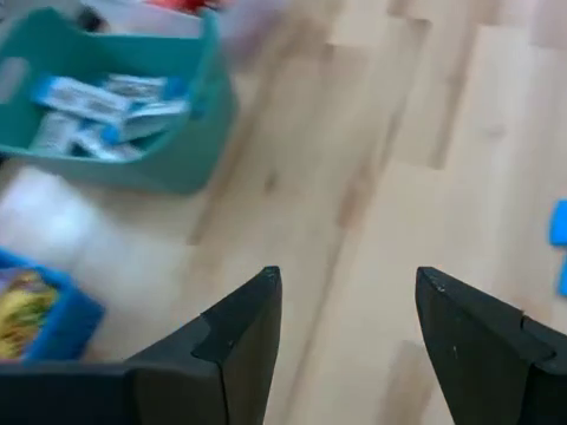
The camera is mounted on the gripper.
Input: From the camera, how far is the point at x=449, y=350?
a: 4.5 inches b: 3.2 inches
Output: b: 3.2 inches
Input: the depth at the point at x=302, y=181?
a: 6.7 inches b: 12.1 inches
Output: b: 12.1 inches
Input: Please tell me the depth of the point at x=238, y=167 as seen from the camera.
a: 7.1 inches b: 13.0 inches
Output: b: 13.0 inches
